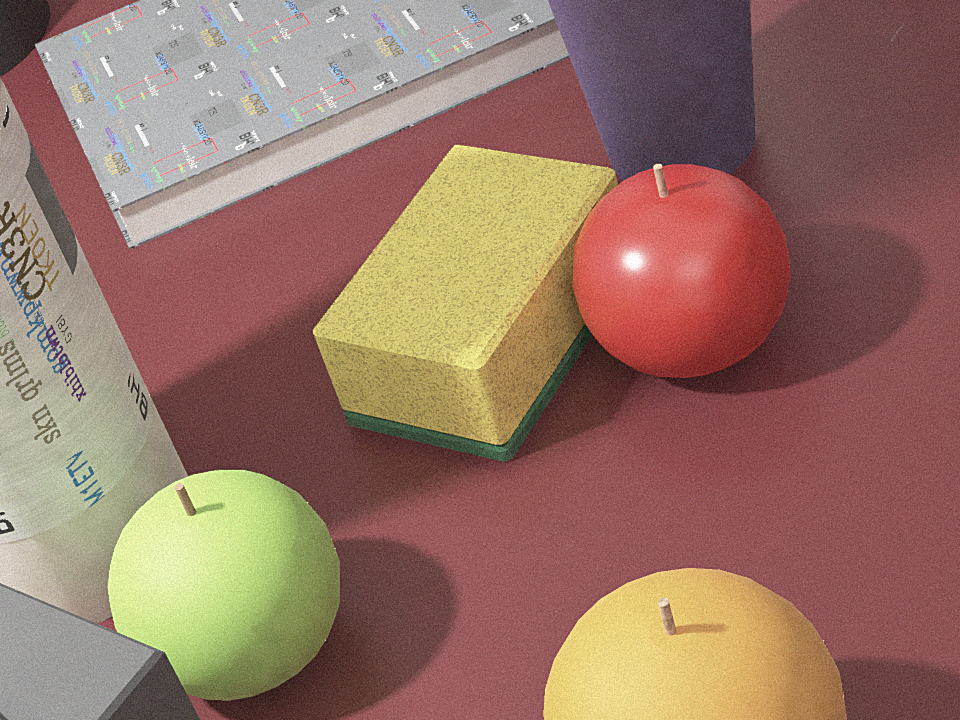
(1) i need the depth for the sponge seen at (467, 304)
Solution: 59.8 centimetres
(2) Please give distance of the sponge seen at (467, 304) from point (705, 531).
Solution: 9.5 centimetres
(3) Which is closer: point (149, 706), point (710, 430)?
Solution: Point (149, 706)
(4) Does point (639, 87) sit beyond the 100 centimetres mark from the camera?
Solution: No
